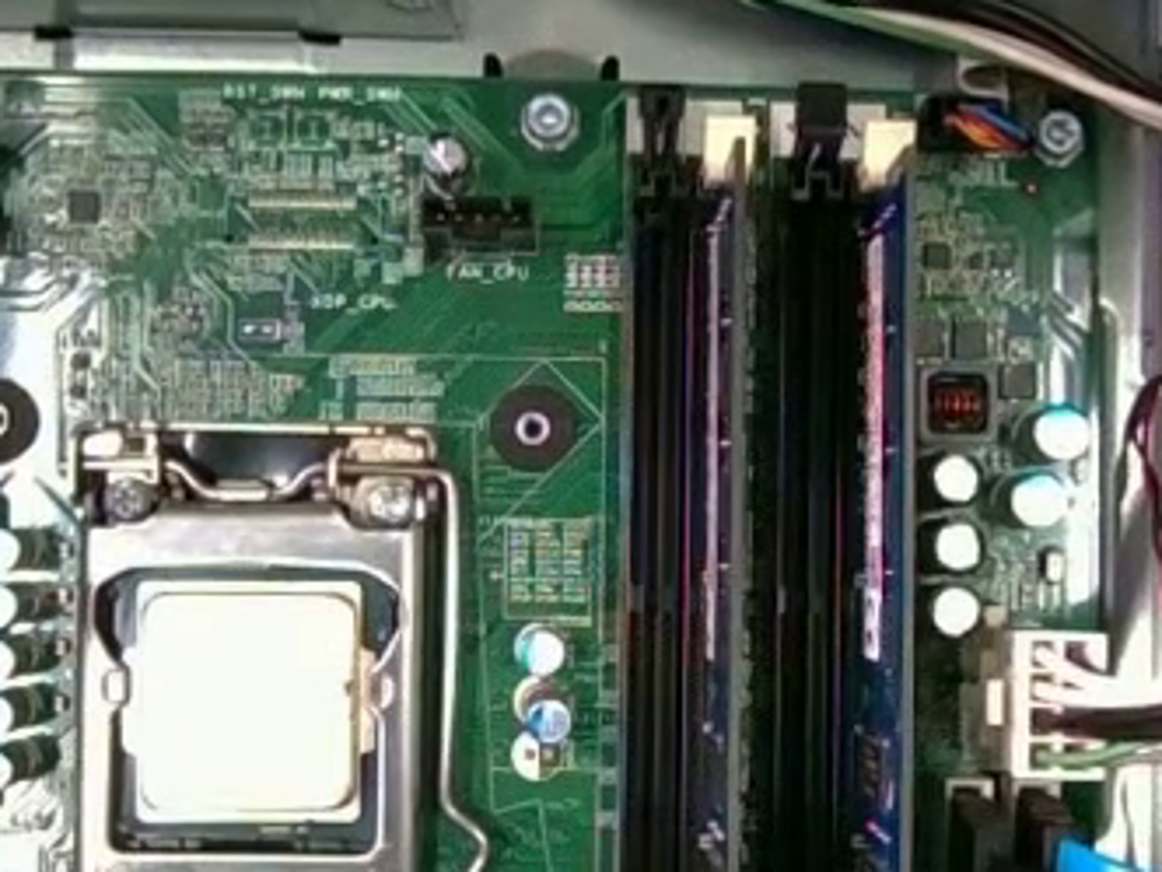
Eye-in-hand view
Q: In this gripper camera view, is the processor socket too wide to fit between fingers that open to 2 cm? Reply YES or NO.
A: YES
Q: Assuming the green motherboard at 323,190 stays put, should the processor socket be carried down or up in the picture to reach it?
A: Up
